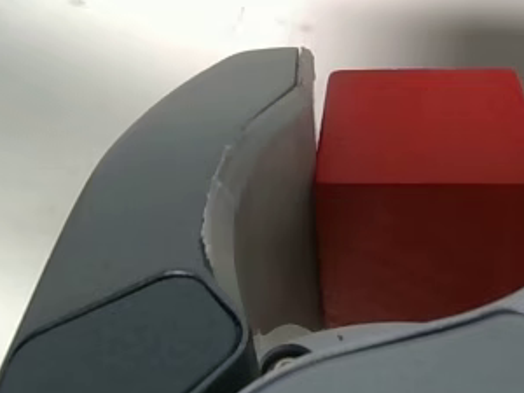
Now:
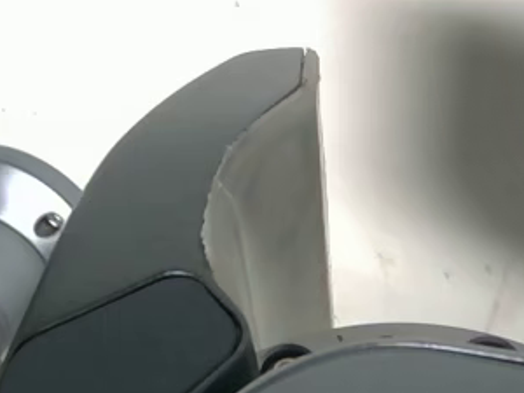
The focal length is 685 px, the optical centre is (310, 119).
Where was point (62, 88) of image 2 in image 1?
out of view
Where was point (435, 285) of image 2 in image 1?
out of view
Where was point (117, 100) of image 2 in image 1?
out of view
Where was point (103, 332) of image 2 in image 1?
on the gripper
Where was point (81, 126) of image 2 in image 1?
out of view
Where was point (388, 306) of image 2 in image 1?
out of view
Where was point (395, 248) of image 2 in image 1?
out of view
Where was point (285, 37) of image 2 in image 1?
out of view
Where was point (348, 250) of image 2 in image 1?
out of view
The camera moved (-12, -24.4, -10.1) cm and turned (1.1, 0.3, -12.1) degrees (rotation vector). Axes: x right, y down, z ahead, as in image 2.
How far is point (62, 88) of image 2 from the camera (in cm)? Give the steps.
In image 1: out of view, so can't triangulate
Depth ≈ 29.2 cm
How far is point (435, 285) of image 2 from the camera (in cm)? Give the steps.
In image 1: out of view, so can't triangulate
Depth ≈ 28.7 cm
